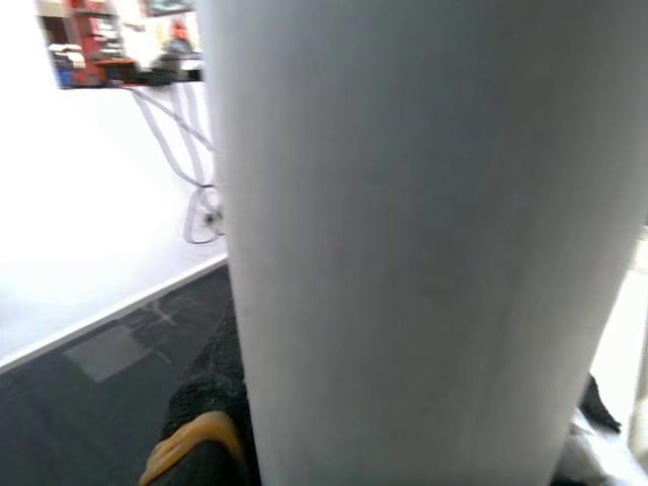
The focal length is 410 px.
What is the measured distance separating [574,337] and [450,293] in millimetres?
21

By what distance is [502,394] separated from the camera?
0.055 meters

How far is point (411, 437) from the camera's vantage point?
0.057 m

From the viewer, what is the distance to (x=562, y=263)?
1.94 inches

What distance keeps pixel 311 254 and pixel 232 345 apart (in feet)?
0.099

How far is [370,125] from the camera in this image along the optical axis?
0.043 m

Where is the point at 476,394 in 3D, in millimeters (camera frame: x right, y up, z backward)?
(20, -20, -54)

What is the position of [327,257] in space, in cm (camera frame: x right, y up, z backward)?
(0.0, -0.2, -4.9)

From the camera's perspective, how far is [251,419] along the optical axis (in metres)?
0.067

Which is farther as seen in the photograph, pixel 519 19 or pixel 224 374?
pixel 224 374

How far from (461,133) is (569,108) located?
0.012 metres

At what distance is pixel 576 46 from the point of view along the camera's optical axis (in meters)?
0.040

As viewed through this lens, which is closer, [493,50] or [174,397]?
[493,50]

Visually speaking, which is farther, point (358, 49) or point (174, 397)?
point (174, 397)

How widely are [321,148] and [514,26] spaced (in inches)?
0.88

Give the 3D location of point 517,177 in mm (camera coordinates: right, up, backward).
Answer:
(21, 7, -44)

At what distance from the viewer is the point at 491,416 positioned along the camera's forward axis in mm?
56

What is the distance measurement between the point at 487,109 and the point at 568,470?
0.196 ft

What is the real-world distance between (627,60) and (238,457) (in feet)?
0.232

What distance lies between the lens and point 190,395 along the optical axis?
0.066 metres

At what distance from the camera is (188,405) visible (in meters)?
0.065
